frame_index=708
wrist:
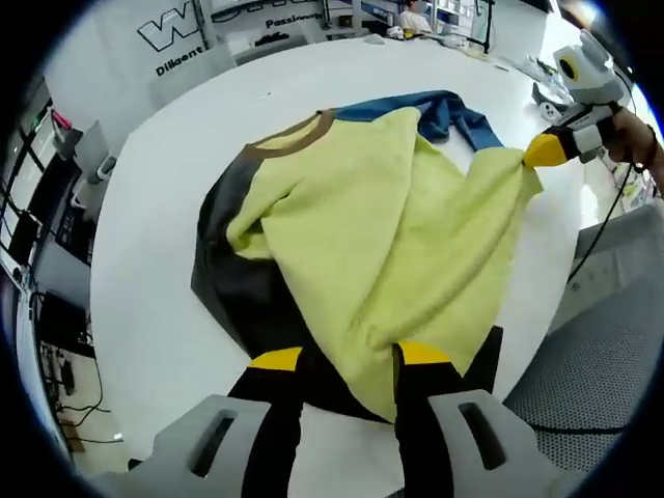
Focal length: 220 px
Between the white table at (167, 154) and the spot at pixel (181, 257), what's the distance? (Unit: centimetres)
28.2 cm.
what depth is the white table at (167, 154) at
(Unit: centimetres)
31.0 cm.
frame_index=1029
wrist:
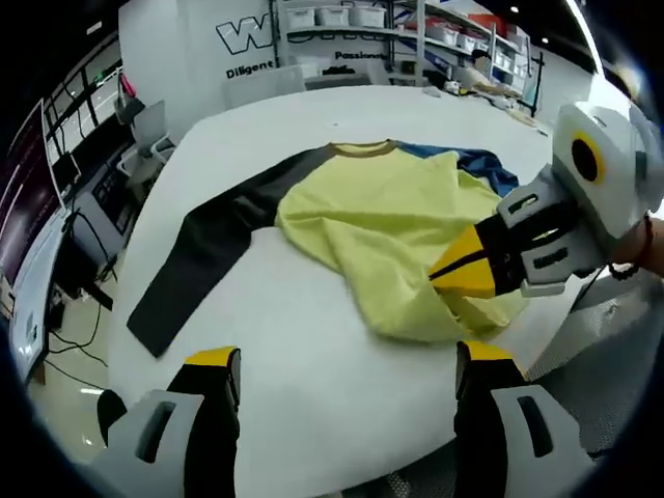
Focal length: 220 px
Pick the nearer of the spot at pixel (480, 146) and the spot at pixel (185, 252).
The spot at pixel (185, 252).
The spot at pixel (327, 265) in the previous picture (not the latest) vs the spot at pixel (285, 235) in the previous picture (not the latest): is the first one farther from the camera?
No.
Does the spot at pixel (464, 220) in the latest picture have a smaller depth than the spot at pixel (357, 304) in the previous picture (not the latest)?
No.
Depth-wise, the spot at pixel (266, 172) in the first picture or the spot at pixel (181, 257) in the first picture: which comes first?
The spot at pixel (181, 257) in the first picture.
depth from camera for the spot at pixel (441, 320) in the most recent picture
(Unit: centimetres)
14.4 cm.
